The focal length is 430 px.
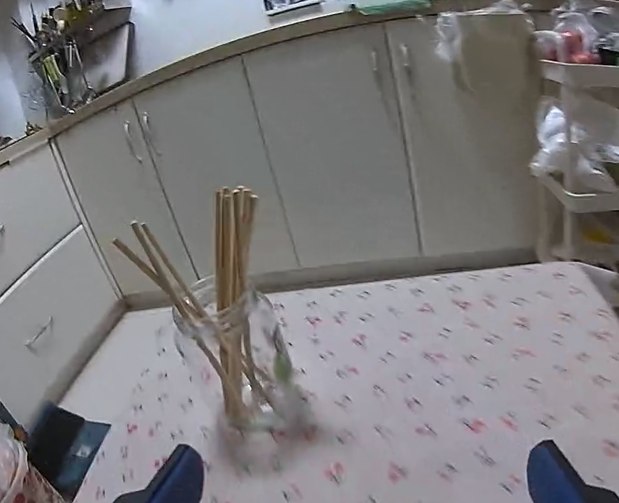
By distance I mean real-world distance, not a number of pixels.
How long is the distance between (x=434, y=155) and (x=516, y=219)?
0.290 metres

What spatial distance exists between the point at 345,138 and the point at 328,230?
28.6 centimetres

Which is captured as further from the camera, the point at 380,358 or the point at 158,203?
the point at 158,203

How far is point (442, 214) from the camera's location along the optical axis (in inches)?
45.33

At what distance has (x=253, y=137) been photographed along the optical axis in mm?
1168

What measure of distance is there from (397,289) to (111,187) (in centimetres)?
119.0

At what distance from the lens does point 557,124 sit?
780mm

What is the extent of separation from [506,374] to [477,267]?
95.4cm

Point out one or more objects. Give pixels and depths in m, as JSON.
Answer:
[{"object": "cloth", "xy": [433, 494], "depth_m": 0.243}]

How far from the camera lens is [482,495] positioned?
23.0 cm

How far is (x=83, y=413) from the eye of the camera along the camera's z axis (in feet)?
3.646

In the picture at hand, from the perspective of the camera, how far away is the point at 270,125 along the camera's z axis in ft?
3.742

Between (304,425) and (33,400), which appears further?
(33,400)

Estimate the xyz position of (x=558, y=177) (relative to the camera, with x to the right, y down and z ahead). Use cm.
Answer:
(55.4, -19.3, 85.6)

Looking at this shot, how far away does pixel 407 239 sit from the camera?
1220 mm

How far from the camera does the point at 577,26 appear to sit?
68.3cm

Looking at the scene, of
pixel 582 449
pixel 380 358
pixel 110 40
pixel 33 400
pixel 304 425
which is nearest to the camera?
pixel 582 449

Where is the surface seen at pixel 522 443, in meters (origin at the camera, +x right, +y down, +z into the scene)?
(0.151, 0.132, 0.255)
